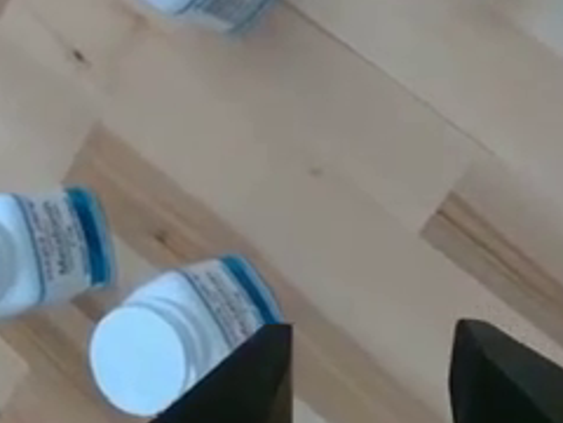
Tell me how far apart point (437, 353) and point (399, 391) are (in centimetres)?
2.3

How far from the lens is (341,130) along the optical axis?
0.319 meters

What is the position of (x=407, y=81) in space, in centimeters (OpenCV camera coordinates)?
(5.1, -5.2, 30.7)

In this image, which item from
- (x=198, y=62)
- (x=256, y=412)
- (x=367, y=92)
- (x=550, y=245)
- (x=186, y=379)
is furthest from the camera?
(x=198, y=62)

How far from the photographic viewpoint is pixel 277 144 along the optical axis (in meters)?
0.330

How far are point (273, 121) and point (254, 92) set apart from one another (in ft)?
0.049

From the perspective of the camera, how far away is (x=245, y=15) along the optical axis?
317mm

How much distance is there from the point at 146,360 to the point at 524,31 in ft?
0.608

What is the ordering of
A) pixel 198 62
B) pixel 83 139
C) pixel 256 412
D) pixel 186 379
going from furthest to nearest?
pixel 83 139 → pixel 198 62 → pixel 186 379 → pixel 256 412

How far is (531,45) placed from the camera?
0.288 meters

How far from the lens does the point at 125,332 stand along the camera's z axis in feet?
0.875

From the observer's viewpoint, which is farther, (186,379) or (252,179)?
(252,179)

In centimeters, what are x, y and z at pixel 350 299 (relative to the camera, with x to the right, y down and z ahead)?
(3.0, 3.7, 32.3)

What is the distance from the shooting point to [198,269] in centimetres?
30.4

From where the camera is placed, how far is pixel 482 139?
0.297 meters

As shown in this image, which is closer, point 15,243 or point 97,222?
point 15,243

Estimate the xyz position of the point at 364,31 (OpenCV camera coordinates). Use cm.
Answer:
(3.4, -7.3, 31.2)

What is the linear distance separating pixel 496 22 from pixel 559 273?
0.100m

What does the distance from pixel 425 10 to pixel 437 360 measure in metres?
0.141

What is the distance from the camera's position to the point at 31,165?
381 millimetres

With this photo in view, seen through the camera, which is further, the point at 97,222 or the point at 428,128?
the point at 97,222

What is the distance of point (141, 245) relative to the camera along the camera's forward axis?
36.0 cm
